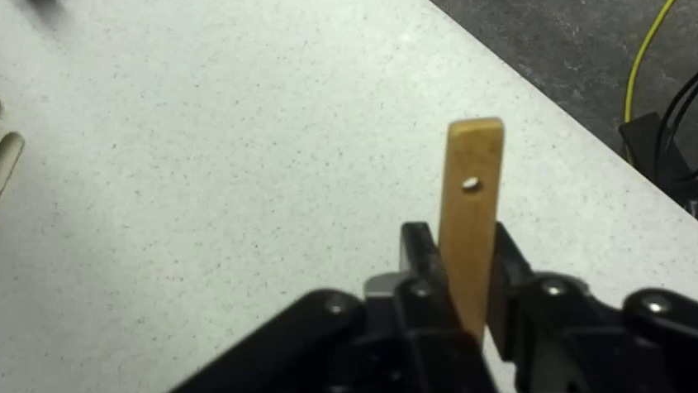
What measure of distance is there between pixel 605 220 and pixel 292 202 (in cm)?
17.8

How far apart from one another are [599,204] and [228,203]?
21.7 cm

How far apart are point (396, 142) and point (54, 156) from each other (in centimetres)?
24.0

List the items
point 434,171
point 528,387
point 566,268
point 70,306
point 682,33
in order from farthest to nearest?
point 682,33
point 70,306
point 434,171
point 566,268
point 528,387

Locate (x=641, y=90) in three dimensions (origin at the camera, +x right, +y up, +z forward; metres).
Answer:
(0.583, 0.212, 1.218)

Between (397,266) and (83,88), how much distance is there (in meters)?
0.261

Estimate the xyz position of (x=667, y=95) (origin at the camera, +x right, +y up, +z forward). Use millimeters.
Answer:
(629, 200, 1205)

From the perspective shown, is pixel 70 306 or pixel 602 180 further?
pixel 70 306

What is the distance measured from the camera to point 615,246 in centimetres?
32.3

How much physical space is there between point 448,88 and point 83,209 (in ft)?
0.825

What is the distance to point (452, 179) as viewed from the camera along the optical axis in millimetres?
142

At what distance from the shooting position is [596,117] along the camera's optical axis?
1.217 m

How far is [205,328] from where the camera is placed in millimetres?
361

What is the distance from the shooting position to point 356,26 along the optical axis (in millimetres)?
394

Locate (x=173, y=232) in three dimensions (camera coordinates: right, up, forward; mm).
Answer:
(-111, -23, 383)

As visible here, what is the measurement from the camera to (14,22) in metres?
0.462

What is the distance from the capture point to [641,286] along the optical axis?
1.039 ft

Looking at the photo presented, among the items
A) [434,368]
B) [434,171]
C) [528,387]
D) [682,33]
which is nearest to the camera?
[434,368]

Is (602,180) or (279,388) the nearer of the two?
(279,388)

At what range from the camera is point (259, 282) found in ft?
1.186

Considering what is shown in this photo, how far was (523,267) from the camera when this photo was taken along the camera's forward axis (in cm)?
14.0

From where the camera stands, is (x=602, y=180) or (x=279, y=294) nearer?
(x=602, y=180)

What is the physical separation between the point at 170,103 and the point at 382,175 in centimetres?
15.7
